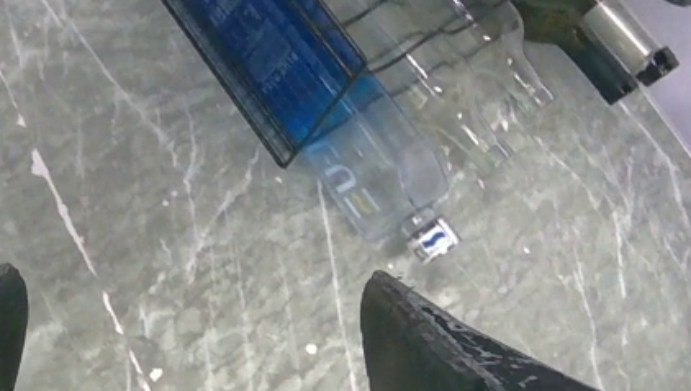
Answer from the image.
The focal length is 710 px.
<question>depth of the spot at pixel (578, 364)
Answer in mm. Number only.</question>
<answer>600</answer>
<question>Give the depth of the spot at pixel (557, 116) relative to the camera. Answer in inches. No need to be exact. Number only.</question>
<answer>28</answer>
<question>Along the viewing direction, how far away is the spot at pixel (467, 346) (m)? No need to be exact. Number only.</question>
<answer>0.11</answer>
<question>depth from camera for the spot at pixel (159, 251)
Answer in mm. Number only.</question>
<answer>477</answer>
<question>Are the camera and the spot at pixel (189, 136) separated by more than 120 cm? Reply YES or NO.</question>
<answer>NO.</answer>
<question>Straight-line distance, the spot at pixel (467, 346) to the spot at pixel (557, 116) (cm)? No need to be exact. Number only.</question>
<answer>64</answer>
